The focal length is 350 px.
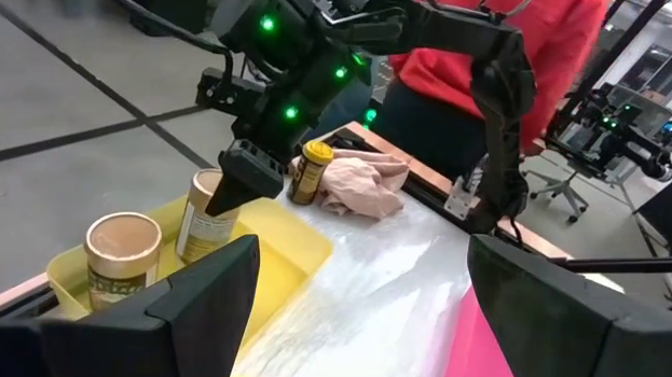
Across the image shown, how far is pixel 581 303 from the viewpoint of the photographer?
0.064 m

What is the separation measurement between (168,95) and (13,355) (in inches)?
103.39

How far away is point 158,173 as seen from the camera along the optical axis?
173.1 centimetres

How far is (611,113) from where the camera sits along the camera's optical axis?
1561mm

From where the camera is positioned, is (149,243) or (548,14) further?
(548,14)

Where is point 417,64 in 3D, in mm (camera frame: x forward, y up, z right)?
(892, 318, 209)

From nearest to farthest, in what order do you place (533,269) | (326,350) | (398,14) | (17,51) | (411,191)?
(533,269) → (398,14) → (326,350) → (411,191) → (17,51)

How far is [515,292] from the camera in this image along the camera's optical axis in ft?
0.272

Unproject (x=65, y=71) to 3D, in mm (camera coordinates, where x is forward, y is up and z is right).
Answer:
(2113, 714, -1651)

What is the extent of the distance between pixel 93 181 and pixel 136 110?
69.3 cm

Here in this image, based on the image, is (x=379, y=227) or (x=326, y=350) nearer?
(x=326, y=350)

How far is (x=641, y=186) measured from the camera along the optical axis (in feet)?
12.152

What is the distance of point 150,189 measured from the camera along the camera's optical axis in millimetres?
1631

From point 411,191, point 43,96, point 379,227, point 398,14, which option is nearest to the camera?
point 398,14

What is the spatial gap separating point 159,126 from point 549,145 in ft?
6.860

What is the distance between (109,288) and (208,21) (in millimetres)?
3791

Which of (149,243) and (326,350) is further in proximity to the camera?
(326,350)

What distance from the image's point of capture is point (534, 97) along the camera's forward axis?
450 millimetres

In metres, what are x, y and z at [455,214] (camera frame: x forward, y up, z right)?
(0.739, -0.056, 0.254)

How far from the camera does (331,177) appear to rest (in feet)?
2.030

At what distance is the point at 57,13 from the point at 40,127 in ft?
5.171

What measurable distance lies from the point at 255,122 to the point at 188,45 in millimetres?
3223

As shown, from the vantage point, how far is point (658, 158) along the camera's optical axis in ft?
4.376
